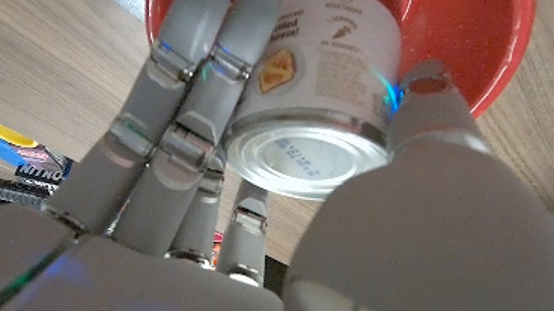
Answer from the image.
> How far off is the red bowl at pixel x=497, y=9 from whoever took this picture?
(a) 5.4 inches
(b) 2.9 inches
(a) 5.4 inches
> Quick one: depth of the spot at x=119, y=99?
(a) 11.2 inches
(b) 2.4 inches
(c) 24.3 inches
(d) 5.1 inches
(a) 11.2 inches
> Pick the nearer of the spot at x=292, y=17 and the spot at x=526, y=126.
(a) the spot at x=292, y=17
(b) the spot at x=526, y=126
(a) the spot at x=292, y=17
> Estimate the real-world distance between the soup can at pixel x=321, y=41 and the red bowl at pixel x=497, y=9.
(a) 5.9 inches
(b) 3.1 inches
(b) 3.1 inches
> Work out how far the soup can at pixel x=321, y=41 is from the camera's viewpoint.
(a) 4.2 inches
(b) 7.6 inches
(a) 4.2 inches
